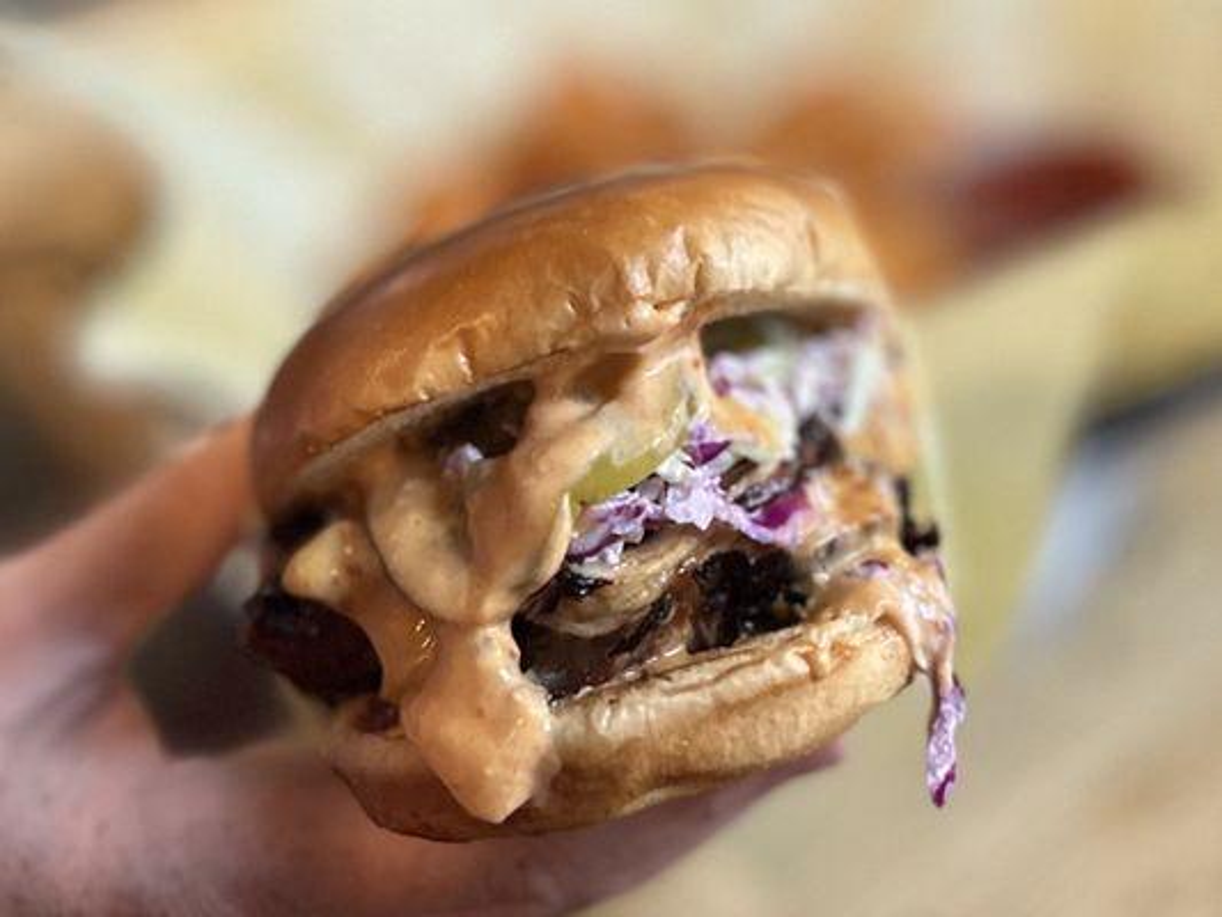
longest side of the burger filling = 11 cm
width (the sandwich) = 11 cm
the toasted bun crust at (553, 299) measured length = 10 cm
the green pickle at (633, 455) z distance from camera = 39 cm
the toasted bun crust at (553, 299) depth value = 38 cm
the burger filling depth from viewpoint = 40 cm
